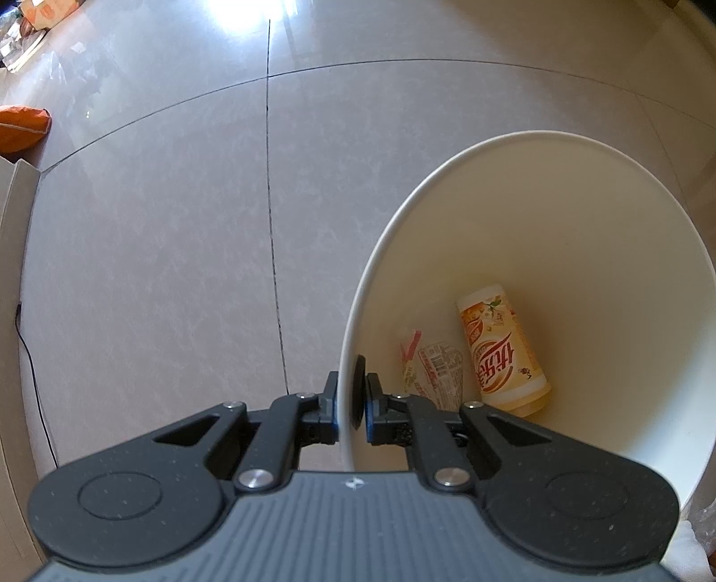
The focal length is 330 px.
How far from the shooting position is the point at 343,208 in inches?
15.75

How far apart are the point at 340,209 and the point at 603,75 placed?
27.36 inches

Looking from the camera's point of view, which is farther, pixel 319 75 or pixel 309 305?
pixel 319 75

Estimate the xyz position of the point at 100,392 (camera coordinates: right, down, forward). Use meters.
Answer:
(-0.361, 0.121, 0.358)

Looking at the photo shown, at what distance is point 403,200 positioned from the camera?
0.404m

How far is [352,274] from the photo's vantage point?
38.7 centimetres

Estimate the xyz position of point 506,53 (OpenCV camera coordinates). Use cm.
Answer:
(27.9, -47.7, 45.9)

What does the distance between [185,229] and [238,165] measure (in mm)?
110

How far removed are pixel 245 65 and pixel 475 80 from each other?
383 millimetres

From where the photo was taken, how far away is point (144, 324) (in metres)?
0.373

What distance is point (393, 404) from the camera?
0.105 m

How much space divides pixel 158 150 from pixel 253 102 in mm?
165

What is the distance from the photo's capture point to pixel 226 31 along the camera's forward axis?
0.459 m

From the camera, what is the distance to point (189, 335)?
14.64 inches

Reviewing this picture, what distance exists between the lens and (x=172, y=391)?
0.361 metres

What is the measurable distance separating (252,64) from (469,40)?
1.297 ft

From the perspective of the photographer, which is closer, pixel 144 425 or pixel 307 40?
pixel 144 425

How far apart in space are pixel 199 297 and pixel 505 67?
2.042ft

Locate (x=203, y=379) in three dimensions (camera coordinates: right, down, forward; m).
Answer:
(-0.183, 0.087, 0.364)

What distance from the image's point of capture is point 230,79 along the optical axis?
0.435 metres
